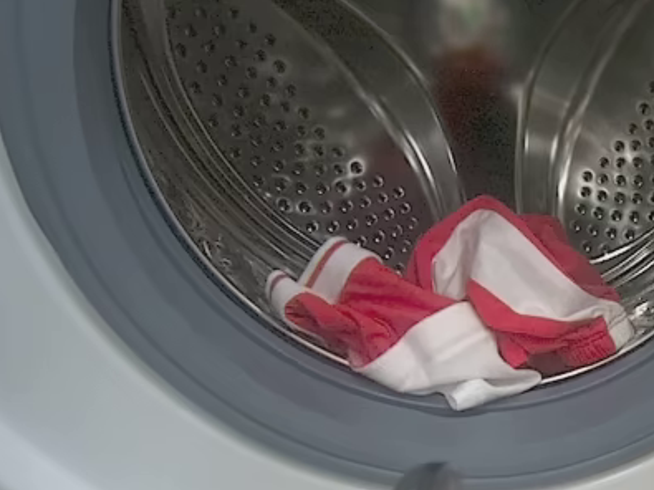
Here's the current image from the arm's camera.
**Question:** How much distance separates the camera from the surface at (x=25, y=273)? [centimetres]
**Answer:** 36.9

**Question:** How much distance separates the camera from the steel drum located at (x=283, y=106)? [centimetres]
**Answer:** 64.5

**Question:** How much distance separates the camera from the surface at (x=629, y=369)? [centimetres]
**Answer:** 39.2

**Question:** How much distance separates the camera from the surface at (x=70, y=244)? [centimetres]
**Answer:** 35.8

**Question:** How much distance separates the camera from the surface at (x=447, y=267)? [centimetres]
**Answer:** 45.3

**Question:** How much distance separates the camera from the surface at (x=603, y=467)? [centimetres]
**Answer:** 37.2

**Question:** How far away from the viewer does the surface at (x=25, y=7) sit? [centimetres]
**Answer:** 32.2

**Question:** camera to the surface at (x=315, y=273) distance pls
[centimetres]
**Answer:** 45.7

